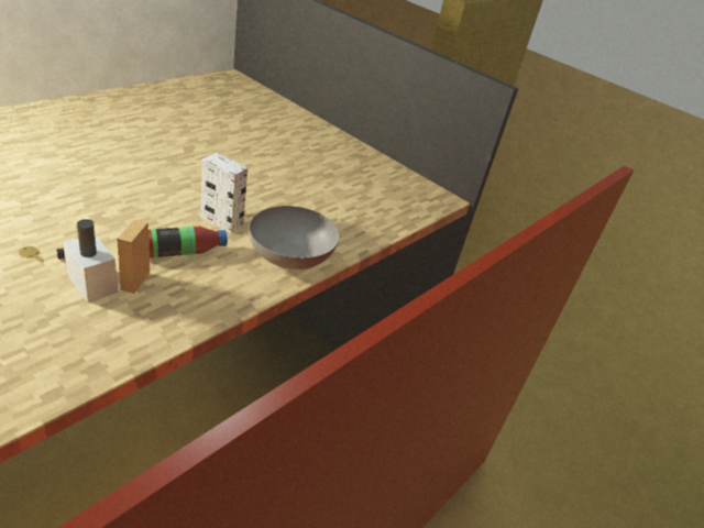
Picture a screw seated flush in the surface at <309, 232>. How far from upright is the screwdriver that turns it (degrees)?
45 deg
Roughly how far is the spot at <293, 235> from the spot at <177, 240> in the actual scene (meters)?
0.22 m
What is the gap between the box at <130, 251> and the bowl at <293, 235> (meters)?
0.17 m
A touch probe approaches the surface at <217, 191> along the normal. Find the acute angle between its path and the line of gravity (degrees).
90 deg
